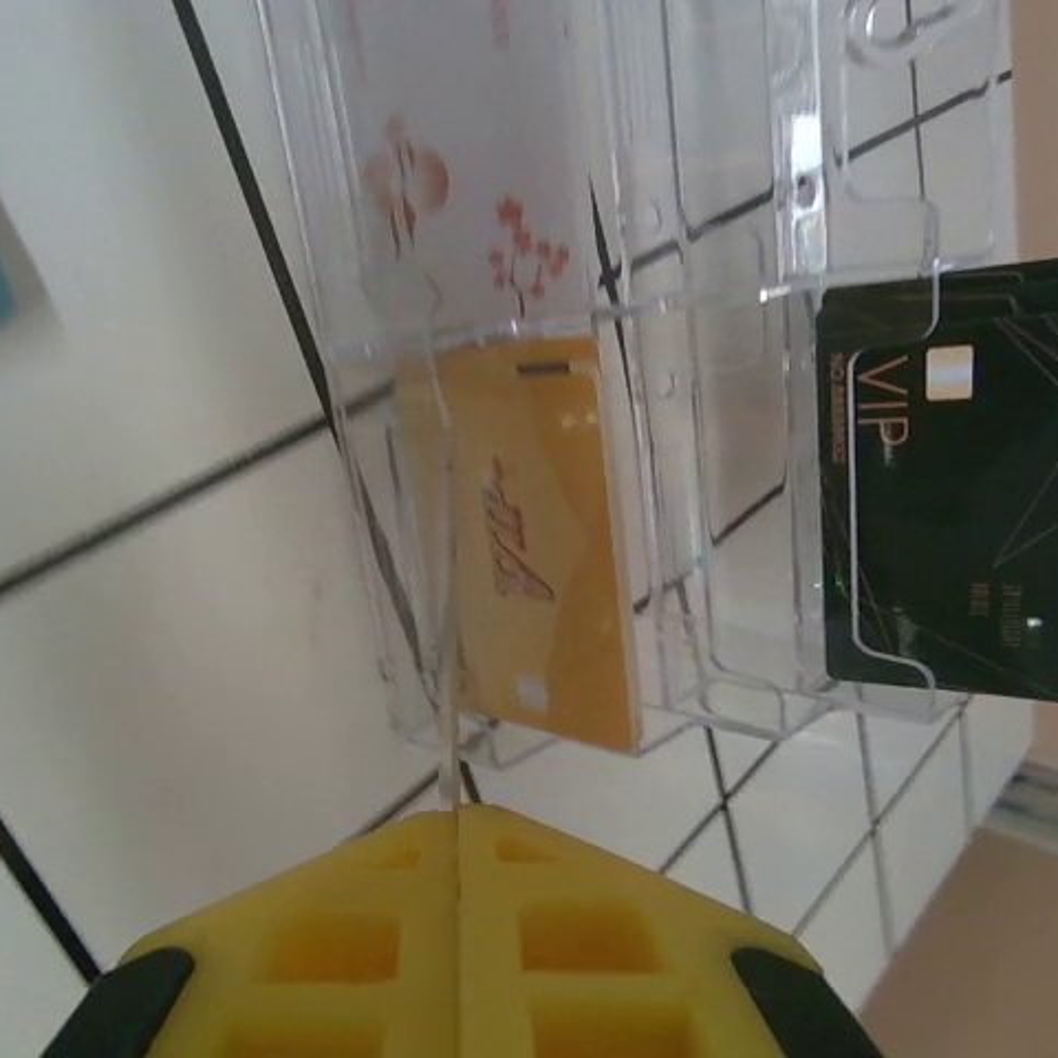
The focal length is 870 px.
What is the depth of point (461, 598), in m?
0.205
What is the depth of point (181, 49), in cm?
16.5
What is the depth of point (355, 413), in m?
0.199
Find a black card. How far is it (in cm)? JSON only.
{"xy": [970, 397], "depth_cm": 18.0}
